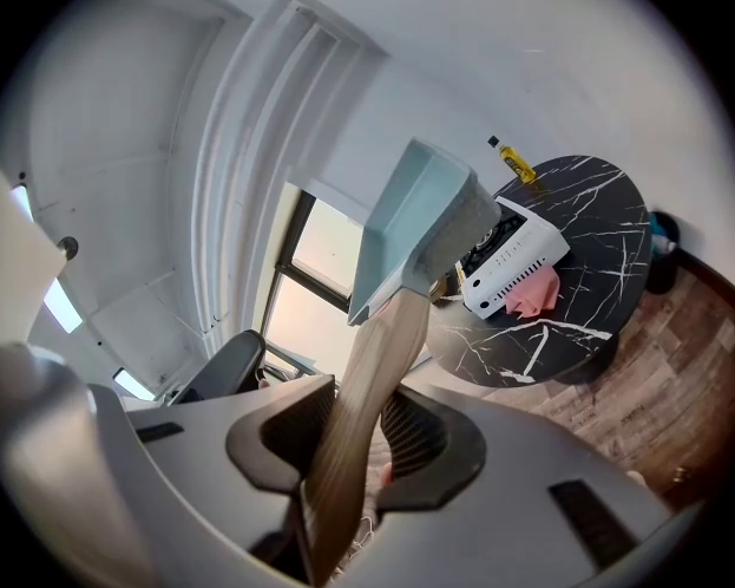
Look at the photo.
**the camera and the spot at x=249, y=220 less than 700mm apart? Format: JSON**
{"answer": false}

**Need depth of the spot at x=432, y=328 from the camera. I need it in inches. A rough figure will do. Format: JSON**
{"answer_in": 25}

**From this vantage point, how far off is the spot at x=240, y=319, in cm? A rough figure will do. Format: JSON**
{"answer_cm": 205}

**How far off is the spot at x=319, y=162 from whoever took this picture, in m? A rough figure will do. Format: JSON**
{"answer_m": 1.00}

